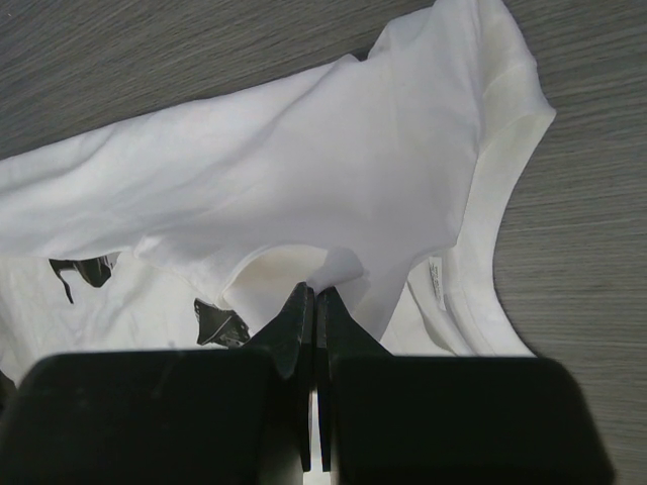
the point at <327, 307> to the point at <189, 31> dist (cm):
23
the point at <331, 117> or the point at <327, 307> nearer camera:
point at <327, 307>
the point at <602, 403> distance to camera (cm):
22
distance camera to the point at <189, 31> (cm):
25
